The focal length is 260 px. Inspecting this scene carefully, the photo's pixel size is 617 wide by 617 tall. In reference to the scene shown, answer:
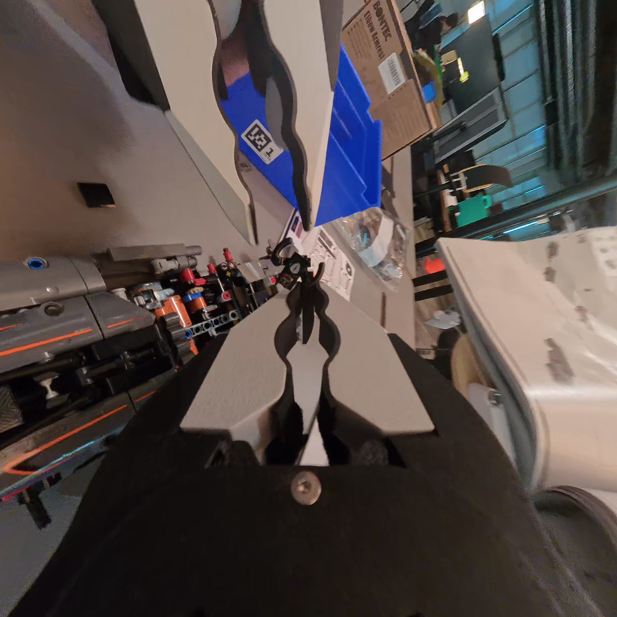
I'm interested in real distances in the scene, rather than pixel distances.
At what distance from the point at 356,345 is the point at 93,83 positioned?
10.94 inches

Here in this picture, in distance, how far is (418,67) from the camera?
1.959 feet

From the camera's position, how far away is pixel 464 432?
0.063m

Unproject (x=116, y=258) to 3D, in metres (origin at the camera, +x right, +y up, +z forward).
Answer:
(-0.106, 0.028, 0.143)

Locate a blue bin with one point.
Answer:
(347, 147)

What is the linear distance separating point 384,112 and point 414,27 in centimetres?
582.4

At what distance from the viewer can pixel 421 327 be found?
298.8 cm

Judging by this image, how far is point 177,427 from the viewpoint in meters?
0.063

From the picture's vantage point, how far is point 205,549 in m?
0.042

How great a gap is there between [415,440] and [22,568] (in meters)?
0.196

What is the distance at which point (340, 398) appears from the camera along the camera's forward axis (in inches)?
2.79

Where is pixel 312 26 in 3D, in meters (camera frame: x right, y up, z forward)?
(0.002, 0.118, 0.109)

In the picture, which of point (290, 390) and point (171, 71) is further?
point (171, 71)

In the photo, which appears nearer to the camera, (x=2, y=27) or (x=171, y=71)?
(x=171, y=71)

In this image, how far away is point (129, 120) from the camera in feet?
0.693

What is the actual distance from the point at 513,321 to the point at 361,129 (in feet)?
1.258

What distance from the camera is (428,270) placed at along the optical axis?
12.149 ft
